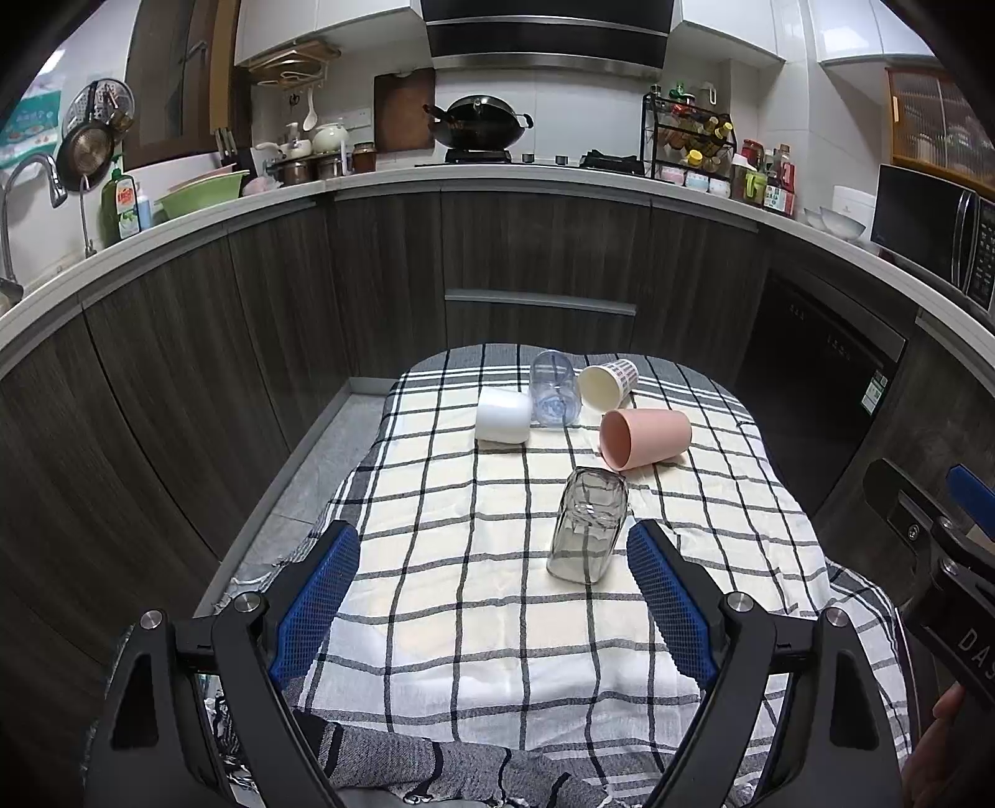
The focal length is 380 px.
spatial distance the pink cup at (637, 439) to the white cup at (502, 413) (centimeters): 15.8
breadth of the white cup at (502, 413) (centimeters): 6.4
